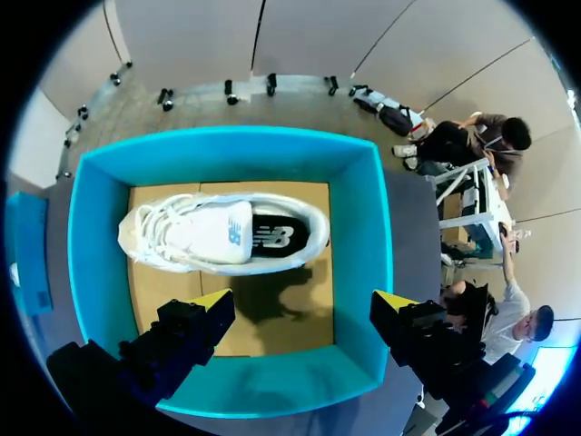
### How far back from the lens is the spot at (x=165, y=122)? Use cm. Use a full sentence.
In camera coordinates, the spot at (x=165, y=122) has a depth of 93.6 cm.

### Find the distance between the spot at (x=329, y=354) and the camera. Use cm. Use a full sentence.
The spot at (x=329, y=354) lies at roughly 25.4 cm from the camera.

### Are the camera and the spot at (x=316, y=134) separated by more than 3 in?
Yes

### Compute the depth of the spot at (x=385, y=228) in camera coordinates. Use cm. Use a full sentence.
Measured from the camera, the spot at (x=385, y=228) is 18.4 cm away.

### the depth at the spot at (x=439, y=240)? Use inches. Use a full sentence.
The spot at (x=439, y=240) appears at a camera distance of 15.7 in.

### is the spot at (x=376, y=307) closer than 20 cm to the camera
Yes

